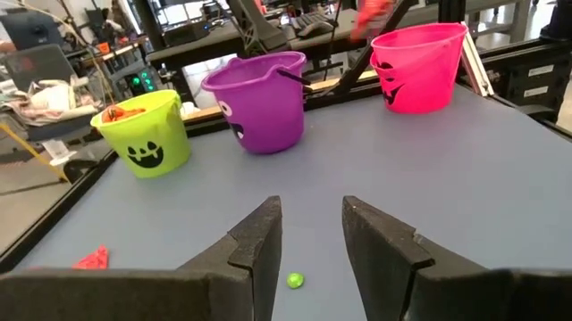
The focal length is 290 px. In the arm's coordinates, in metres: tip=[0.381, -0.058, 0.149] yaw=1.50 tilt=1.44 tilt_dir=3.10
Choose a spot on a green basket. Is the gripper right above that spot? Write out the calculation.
Green basket: at (146, 137)
Where the gripper would land: below the image
Gap right in the image ≈ -0.258 m
Gap up in the image ≈ 0.346 m
Image right, in the arm's axes = (cos(yaw), sin(yaw)) = (cos(1.50), sin(1.50)) = (0.071, 0.997)
Image up, in the arm's axes = (-sin(yaw), cos(yaw)) = (-0.997, 0.071)
Move = gap right × image right + gap up × image up = -0.258 × (0.071, 0.997) + 0.346 × (-0.997, 0.071) = (-0.363, -0.233) m
Goal = tip + move = (0.381, -0.058) + (-0.363, -0.233) = (0.018, -0.291) m
Length of the move = √((-0.363)² + (-0.233)²) = 0.431 m
Lined up (within 0.02 m)? 0.431 ≥ 0.02, so no
